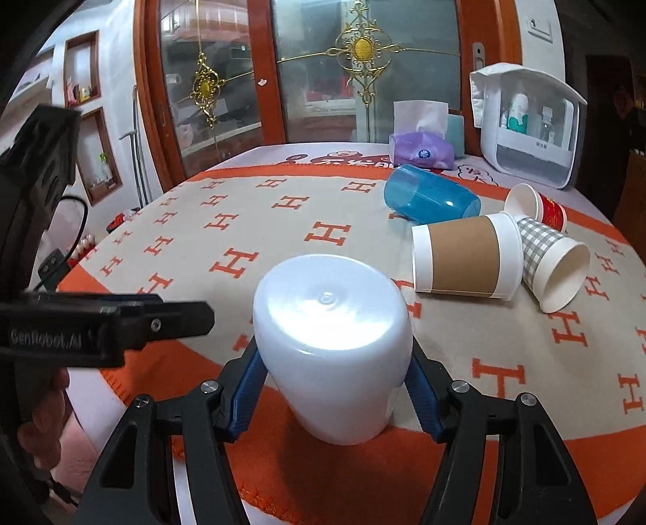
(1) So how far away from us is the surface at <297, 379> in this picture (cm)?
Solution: roughly 7.4 cm
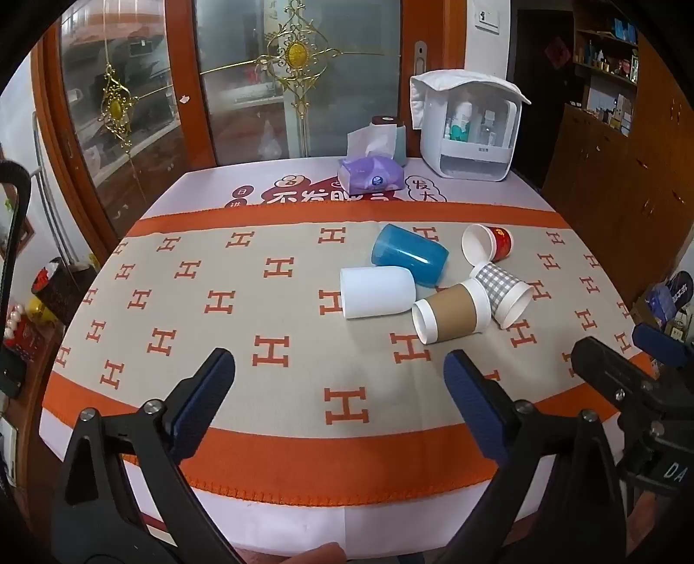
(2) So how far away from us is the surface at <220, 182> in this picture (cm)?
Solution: roughly 68.6 cm
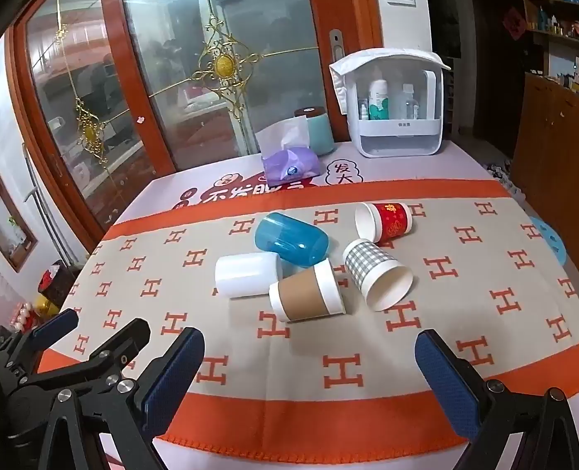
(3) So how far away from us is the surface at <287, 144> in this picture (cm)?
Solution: roughly 62.7 cm
